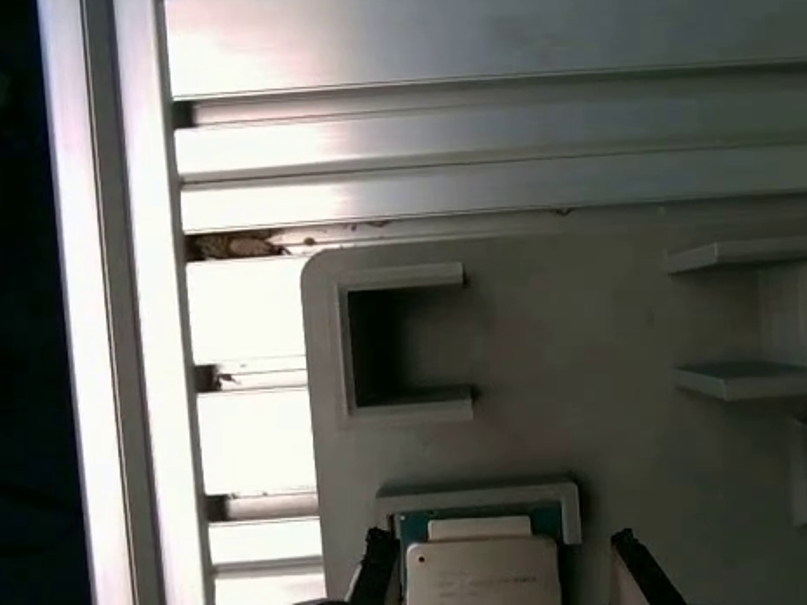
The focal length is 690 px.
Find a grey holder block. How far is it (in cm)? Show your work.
Pixel: (799, 305)
Endpoints: (756, 241), (766, 397)
Span in the image = √((766 − 756)² + (397 − 241)²) = 156 px
Real span ≈ 3.8 cm
Distance = focal length × real span / span in the image = 690 × 3.8 / 156 = 16.8 cm
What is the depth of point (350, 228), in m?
0.210
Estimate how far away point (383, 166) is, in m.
0.209
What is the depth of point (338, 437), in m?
0.205
